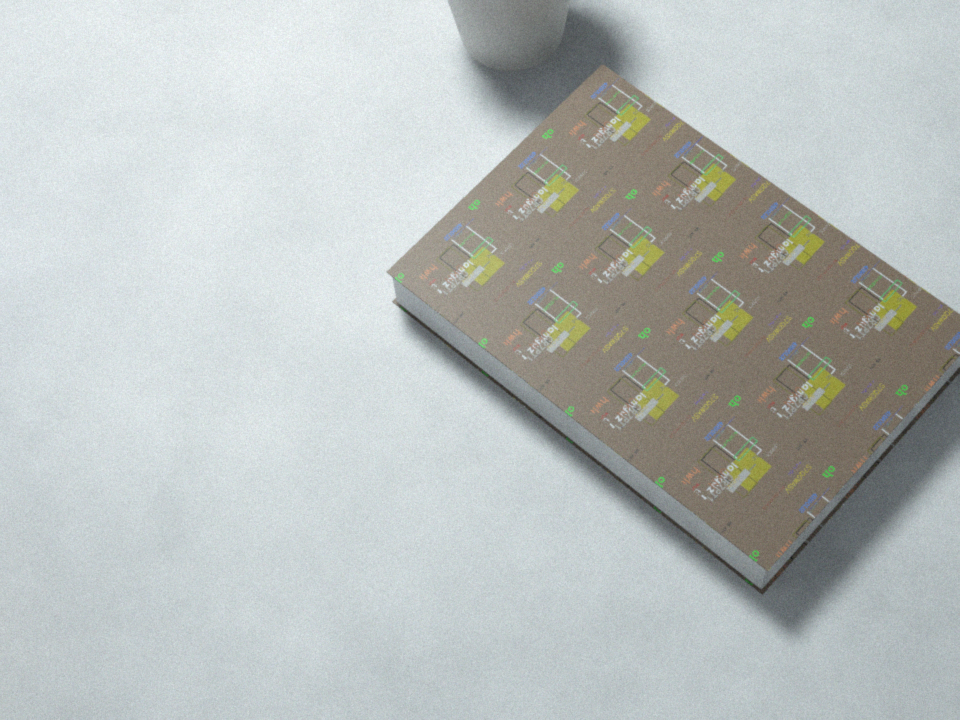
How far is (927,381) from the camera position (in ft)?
3.152

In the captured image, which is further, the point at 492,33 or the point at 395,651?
the point at 492,33

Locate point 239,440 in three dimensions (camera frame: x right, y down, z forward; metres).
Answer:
(-0.120, 0.040, 1.001)

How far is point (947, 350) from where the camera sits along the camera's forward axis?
96.8 cm

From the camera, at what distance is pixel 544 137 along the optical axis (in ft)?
3.399

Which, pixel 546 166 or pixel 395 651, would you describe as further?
pixel 546 166

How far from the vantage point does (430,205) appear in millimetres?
1058

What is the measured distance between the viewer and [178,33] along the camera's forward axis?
1.119 m

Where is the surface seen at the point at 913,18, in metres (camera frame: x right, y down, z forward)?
(0.238, -0.187, 1.097)

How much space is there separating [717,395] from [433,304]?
0.485 ft

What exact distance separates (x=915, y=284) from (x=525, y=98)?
23.9 cm

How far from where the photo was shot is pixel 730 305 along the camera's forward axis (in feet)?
3.232

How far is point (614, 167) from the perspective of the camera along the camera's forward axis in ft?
3.364

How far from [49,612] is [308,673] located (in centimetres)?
13.1

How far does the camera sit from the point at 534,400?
3.243 ft

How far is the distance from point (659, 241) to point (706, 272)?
0.029m

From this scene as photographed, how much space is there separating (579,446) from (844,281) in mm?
154

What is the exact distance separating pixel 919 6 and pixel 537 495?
1.176 ft

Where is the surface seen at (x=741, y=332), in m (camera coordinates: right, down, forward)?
(0.128, -0.013, 0.978)

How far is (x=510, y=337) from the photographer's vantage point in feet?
3.227
